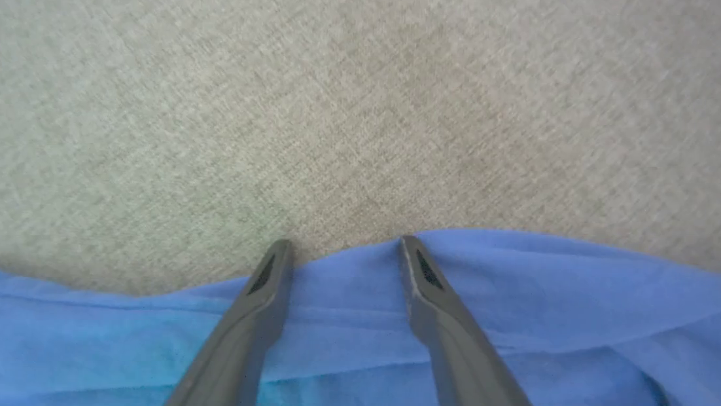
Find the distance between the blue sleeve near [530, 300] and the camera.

Around 94 millimeters

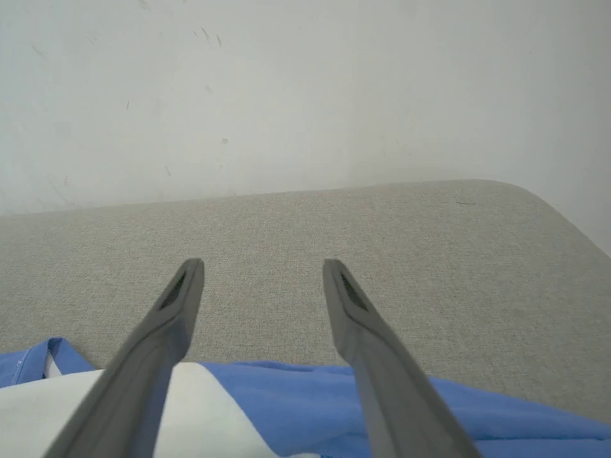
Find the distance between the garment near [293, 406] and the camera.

Around 176 millimeters

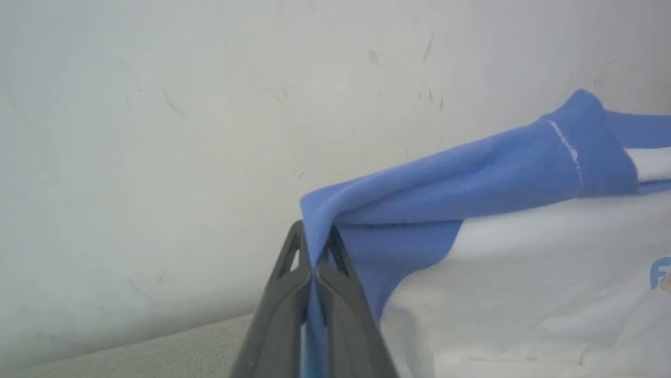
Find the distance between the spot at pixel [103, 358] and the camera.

Around 323 millimeters

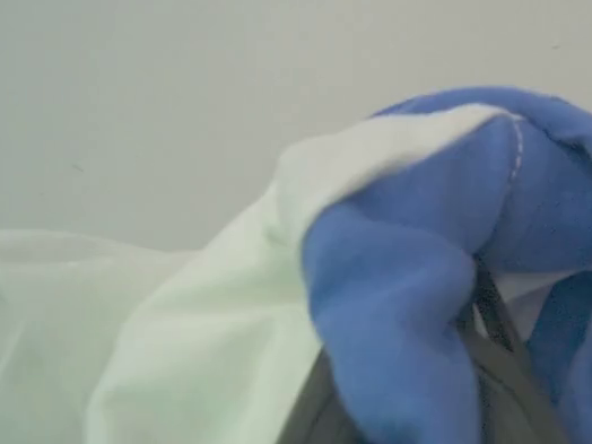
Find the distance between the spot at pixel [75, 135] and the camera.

Around 408 millimeters

